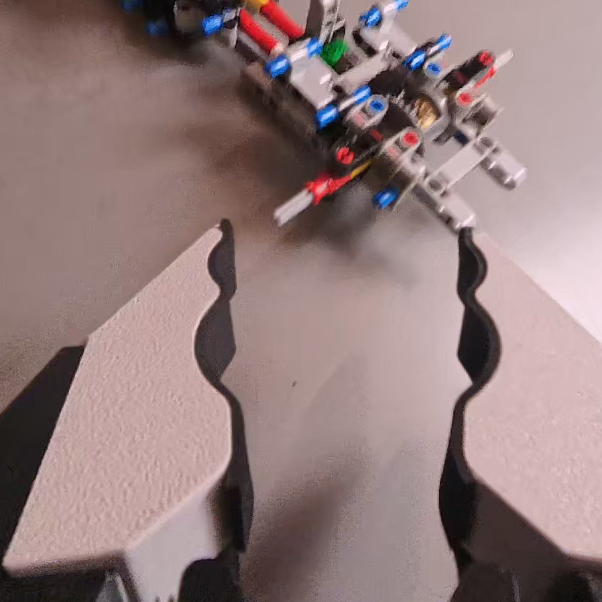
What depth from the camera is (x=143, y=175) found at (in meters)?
0.20

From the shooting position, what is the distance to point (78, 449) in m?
0.08

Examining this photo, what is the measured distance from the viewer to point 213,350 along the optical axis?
0.330ft

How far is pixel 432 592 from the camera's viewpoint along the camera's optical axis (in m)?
0.16

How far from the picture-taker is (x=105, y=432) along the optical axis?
0.263 ft

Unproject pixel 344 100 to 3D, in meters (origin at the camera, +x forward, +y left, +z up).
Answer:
(0.176, -0.016, 0.067)

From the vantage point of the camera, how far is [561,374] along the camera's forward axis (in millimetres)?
84

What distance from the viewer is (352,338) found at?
19.1 centimetres

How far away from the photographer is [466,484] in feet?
0.23

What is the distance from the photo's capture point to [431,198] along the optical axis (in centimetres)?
18.0
